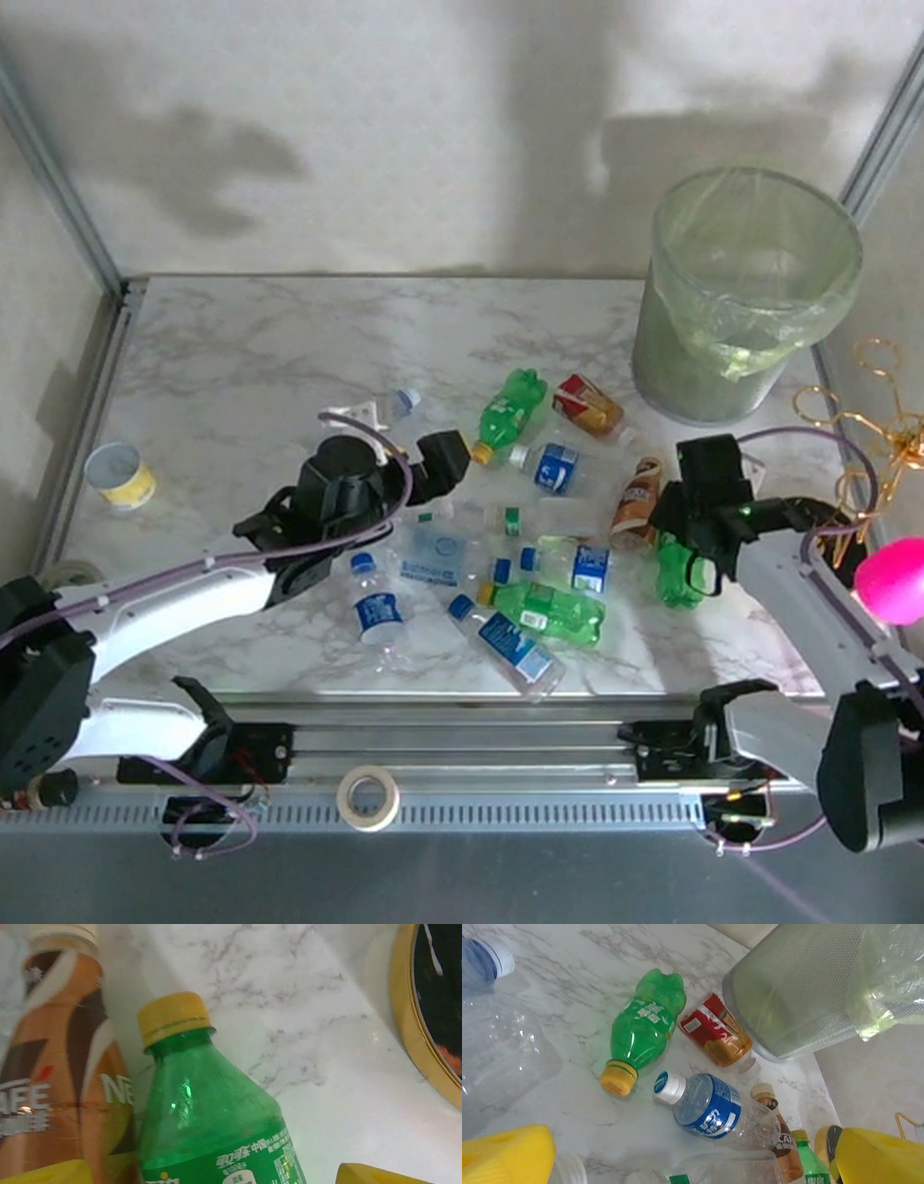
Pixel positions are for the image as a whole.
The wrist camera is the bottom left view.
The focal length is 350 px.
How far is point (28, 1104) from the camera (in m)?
0.129
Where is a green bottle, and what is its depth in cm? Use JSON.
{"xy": [221, 1156], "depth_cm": 11.6}
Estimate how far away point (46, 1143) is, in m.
0.126
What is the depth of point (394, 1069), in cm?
16.8
